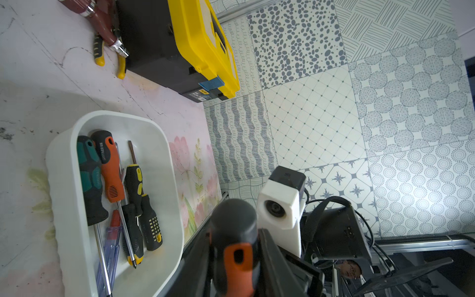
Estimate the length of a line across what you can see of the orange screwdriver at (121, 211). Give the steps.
Physical size ~ 20.1 cm
Opposite edges: (100, 130), (136, 265)
Apparent size = sqrt((136 - 100)**2 + (265 - 130)**2) = 140 px
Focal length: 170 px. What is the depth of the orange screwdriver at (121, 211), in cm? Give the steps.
Distance = focal length * physical size / apparent size = 170 * 20.1 / 140 = 24.4 cm
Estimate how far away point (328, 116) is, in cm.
68.6
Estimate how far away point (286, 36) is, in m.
0.71
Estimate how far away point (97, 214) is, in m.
0.21
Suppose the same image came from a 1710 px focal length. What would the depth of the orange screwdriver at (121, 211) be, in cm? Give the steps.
Distance = focal length * physical size / apparent size = 1710 * 20.1 / 140 = 245.5 cm
